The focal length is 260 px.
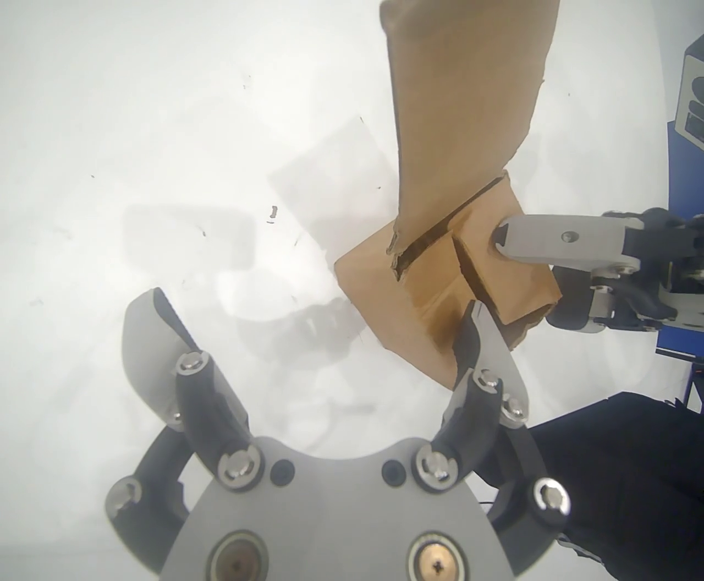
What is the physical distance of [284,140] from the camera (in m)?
0.168

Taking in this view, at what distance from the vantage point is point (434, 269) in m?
0.123

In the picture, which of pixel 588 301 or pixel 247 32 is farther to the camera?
pixel 588 301

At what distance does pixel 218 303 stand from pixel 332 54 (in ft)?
0.599

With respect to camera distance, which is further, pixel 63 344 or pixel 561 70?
pixel 561 70

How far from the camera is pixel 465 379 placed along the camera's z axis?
85 millimetres

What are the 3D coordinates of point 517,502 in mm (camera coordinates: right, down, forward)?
(45, 54, 63)

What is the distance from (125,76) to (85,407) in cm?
19.5

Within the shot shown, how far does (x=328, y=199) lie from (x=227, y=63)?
0.102m

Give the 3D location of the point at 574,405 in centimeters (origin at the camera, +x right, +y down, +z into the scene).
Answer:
(27.1, 13.4, 29.0)

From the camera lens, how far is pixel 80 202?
5.44 inches

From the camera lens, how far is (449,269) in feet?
0.416

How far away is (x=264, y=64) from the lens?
6.29 inches

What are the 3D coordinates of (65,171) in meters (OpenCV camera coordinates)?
(-0.155, -0.066, 0.134)

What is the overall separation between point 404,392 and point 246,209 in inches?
7.08

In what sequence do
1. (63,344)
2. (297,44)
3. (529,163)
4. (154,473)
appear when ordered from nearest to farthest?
(154,473) → (63,344) → (297,44) → (529,163)

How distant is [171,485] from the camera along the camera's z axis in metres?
0.070

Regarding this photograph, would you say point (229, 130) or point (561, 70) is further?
point (561, 70)

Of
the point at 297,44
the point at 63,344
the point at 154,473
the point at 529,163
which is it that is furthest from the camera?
the point at 529,163

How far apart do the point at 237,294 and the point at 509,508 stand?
160 mm

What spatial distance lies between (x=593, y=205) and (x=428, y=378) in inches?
10.14

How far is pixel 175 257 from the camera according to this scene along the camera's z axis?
155 mm

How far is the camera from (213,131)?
15.5 cm
